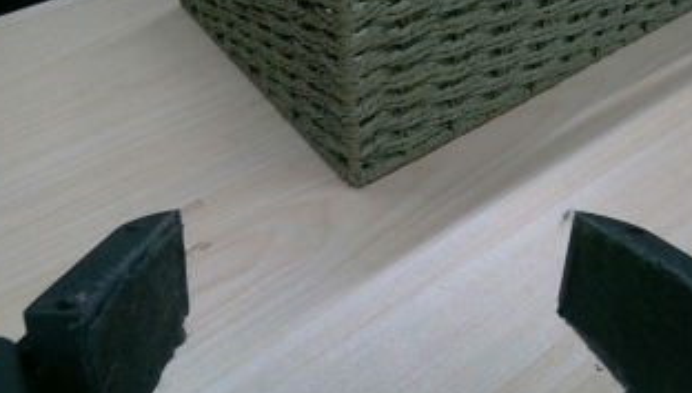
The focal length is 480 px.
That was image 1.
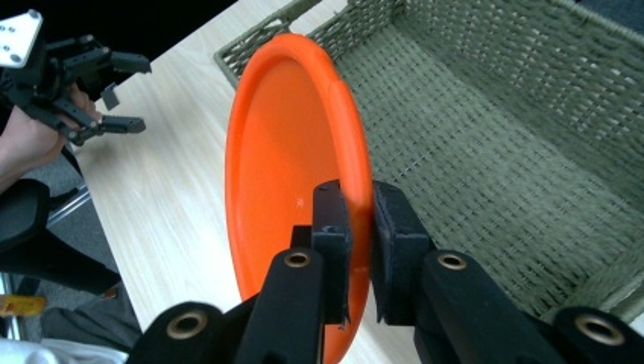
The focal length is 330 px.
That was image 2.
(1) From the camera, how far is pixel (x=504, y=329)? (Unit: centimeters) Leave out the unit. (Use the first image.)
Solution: 18.1
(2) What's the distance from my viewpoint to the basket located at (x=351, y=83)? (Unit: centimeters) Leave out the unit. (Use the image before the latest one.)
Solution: 19.4
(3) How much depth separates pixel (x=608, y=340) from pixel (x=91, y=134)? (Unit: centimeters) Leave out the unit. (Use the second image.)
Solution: 31.2
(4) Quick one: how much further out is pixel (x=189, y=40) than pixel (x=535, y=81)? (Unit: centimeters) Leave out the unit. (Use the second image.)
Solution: 20.4
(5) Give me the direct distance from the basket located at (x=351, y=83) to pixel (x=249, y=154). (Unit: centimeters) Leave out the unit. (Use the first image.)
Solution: 8.6
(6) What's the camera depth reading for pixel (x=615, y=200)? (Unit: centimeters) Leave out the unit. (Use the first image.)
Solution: 21.7
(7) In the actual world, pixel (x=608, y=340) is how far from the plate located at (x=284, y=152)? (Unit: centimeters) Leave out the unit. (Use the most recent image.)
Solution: 17.0
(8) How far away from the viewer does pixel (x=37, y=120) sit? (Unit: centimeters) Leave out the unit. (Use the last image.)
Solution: 37.8
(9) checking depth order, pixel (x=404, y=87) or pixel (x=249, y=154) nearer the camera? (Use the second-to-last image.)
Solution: pixel (x=404, y=87)
